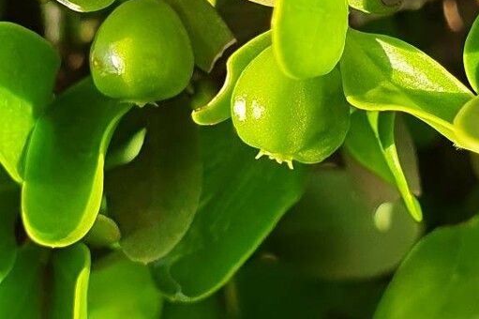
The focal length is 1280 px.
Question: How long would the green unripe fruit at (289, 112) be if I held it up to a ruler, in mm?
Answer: 11 mm

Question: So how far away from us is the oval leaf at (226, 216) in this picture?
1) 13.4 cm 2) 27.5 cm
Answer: 1

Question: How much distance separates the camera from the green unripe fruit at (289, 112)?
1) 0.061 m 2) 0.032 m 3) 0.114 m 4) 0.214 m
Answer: 3

